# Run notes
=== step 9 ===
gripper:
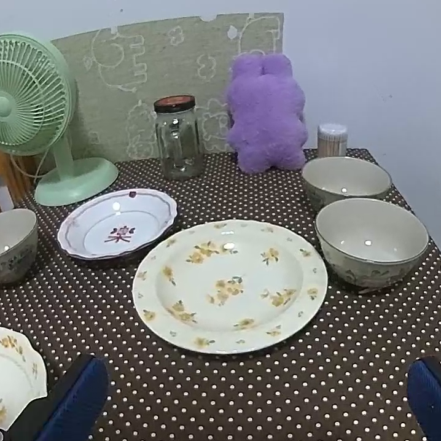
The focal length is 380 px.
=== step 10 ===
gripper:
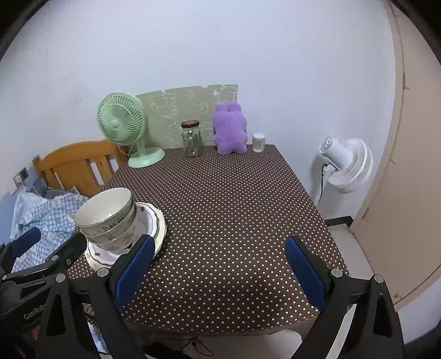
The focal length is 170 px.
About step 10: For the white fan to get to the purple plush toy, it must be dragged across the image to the left.
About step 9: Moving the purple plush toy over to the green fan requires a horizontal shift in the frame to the left.
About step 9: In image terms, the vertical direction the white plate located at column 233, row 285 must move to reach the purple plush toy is up.
